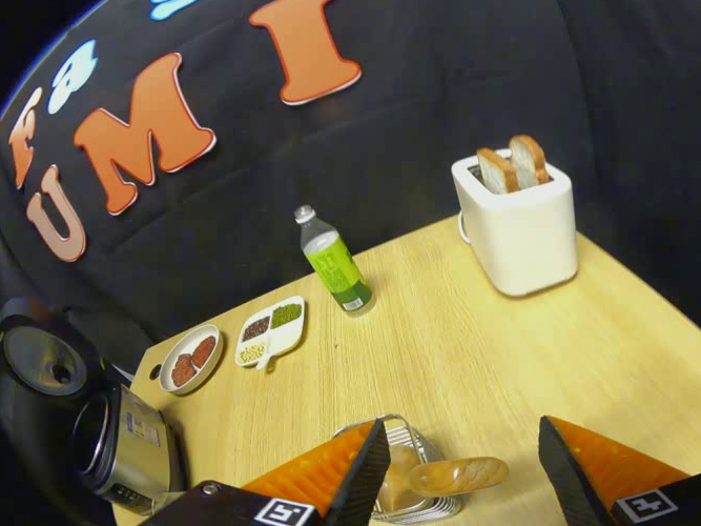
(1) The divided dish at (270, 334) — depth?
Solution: 61.0 centimeters
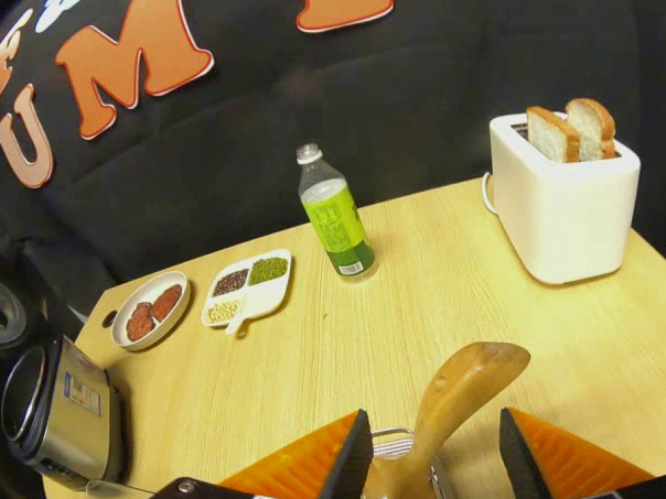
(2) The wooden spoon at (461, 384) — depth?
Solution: 11.8 centimeters
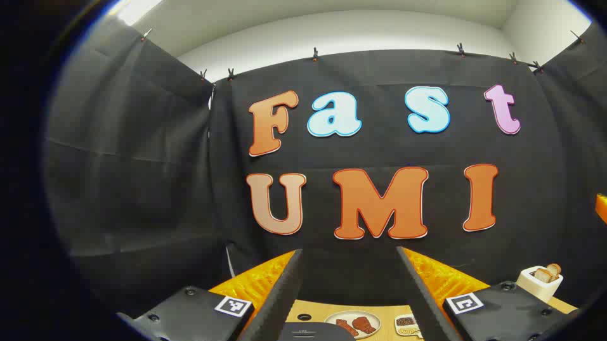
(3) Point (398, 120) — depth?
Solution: 73.1 centimeters
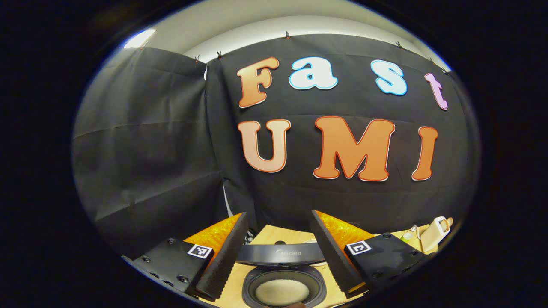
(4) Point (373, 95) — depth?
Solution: 44.0 centimeters
